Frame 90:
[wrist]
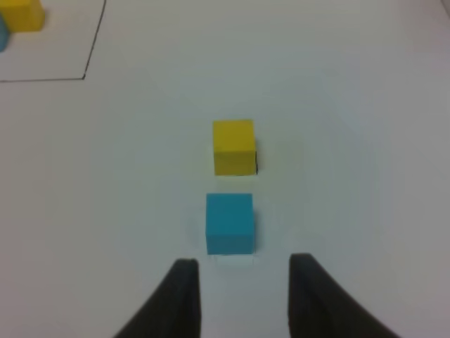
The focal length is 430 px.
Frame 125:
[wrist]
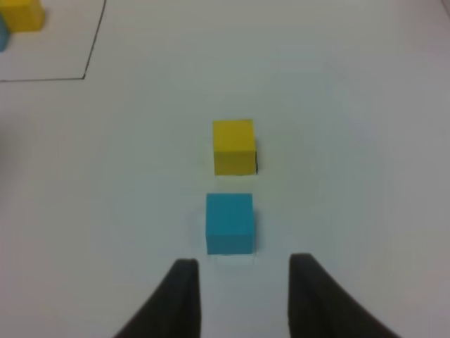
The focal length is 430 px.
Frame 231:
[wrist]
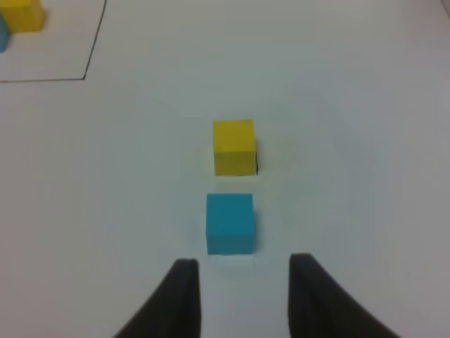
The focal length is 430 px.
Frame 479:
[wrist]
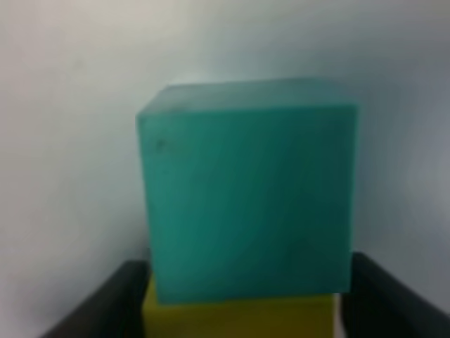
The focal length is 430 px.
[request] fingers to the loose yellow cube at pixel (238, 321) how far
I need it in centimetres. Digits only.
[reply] 2.3
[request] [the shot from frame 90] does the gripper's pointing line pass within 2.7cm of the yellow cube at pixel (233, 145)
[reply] no
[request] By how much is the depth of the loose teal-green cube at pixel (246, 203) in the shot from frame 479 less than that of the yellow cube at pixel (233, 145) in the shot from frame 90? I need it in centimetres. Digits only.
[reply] 32.2
